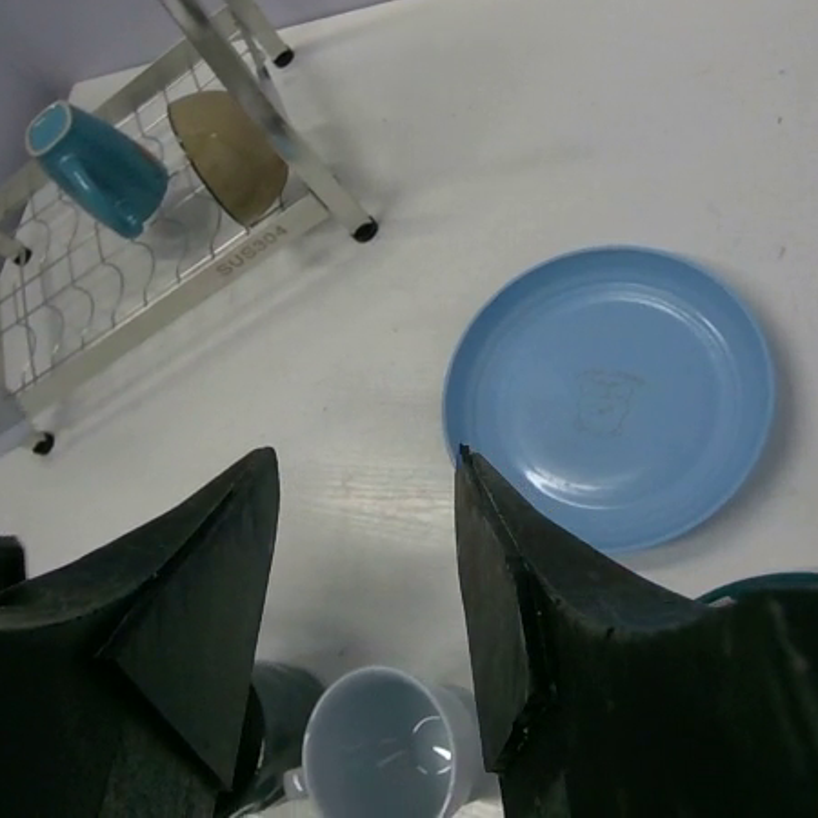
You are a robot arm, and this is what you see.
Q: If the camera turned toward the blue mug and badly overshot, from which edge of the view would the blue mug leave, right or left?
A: right
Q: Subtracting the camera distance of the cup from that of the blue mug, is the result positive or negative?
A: positive
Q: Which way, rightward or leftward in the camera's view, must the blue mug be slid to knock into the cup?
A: rightward
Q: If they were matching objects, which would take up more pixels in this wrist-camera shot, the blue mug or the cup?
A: the cup
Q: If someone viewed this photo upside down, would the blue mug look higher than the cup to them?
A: no
